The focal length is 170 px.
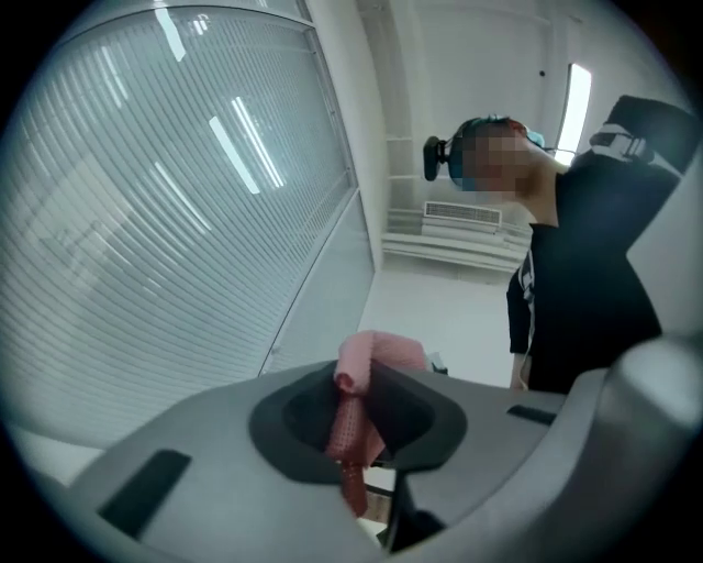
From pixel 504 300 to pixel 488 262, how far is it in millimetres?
594

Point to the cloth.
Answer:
(354, 433)

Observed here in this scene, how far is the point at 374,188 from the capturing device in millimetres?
1368

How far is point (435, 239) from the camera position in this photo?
1715mm

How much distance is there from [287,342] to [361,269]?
3.150ft

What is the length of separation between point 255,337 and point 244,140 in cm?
64.7

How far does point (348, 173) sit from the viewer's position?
994 millimetres

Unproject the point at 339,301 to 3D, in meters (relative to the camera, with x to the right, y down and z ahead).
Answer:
(-0.088, 0.153, 1.133)

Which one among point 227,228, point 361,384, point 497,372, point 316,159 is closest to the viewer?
point 361,384

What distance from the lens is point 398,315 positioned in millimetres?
1710

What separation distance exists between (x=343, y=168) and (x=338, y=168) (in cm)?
6.3

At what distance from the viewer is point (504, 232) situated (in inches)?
57.49

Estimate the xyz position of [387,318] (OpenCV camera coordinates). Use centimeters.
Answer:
(36.2, 40.6, 169.7)

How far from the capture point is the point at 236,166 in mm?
360

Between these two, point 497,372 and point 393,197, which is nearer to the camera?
point 497,372

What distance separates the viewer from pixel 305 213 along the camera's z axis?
0.696m

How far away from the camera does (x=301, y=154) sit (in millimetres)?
584
